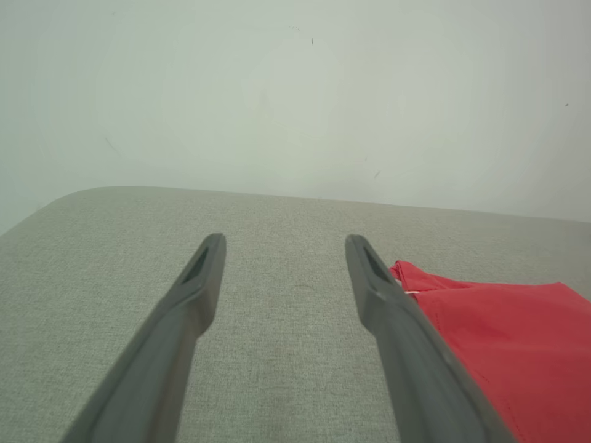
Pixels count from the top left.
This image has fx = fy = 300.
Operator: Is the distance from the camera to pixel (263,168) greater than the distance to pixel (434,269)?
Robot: Yes
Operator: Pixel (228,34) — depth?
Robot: 0.555 m
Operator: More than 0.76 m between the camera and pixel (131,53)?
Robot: No
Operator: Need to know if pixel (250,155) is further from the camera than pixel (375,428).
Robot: Yes
